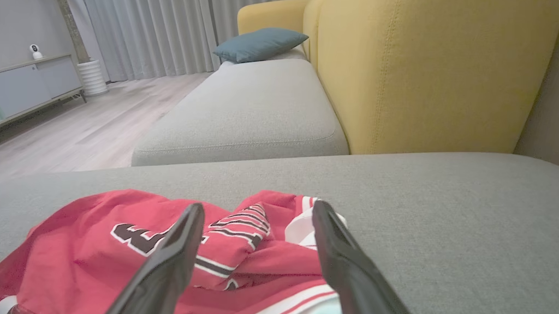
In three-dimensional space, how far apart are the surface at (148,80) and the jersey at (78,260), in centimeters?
389.8 cm.
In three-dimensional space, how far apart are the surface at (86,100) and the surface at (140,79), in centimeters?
99.5 cm.
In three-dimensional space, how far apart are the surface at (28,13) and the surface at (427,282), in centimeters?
382.2 cm.
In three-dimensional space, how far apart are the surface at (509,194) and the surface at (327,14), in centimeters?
102.5 cm.
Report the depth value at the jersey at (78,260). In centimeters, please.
24.4 cm.
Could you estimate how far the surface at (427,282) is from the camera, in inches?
9.1 in.
